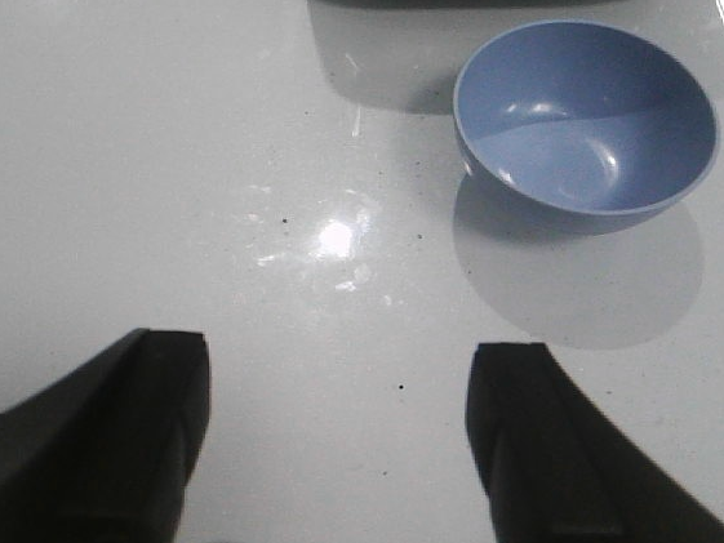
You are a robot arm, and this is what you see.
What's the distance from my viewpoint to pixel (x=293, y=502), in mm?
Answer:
around 293mm
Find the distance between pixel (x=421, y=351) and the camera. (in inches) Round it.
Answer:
around 13in
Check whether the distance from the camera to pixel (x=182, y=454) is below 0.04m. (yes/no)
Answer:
no
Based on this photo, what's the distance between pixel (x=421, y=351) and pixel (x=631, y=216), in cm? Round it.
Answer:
around 12cm
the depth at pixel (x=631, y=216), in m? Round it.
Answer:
around 0.30m
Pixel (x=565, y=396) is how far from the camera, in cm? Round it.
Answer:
around 10cm
